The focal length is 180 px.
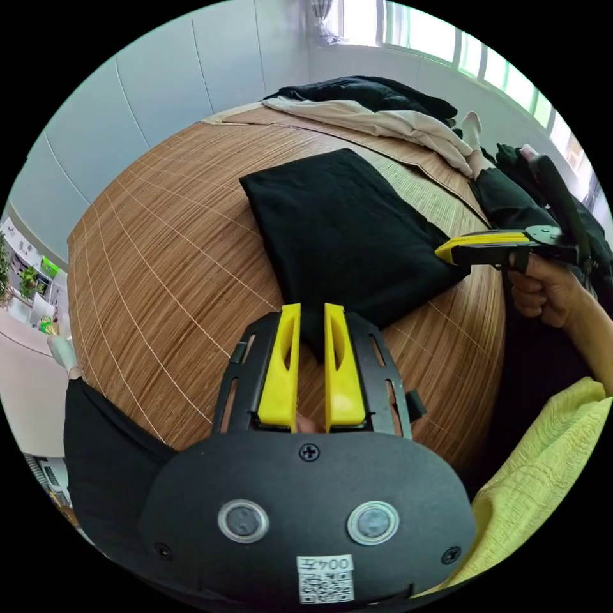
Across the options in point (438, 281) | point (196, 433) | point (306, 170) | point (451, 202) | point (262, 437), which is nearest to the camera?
point (262, 437)

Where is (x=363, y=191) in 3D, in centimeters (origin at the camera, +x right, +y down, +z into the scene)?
(8.4, -18.6, 23.7)

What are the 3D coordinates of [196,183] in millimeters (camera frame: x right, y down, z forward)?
(-269, -305, 316)

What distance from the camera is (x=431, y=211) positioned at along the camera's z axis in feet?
0.93

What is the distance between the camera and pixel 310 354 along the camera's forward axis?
0.20 meters

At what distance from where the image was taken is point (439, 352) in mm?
204

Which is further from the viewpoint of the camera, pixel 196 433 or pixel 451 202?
pixel 451 202

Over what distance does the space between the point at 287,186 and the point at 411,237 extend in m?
0.20

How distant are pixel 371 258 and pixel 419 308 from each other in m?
0.10

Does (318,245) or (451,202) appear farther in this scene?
(451,202)

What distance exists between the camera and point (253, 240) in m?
0.25

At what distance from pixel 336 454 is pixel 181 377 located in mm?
226

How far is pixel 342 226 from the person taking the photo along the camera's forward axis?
0.717 feet

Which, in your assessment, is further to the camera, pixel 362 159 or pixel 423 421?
pixel 362 159

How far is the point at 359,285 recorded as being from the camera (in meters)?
0.20

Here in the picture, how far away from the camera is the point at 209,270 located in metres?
0.23

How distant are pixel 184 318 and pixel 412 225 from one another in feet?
1.16

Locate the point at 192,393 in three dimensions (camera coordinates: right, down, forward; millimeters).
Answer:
(-143, 101, 181)

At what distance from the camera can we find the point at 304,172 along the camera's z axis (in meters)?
0.24

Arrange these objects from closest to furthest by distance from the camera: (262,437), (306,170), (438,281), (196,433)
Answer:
(262,437)
(196,433)
(438,281)
(306,170)

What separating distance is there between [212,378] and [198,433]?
0.07 meters

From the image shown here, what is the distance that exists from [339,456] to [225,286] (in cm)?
23.3

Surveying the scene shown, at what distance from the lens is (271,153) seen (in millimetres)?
346
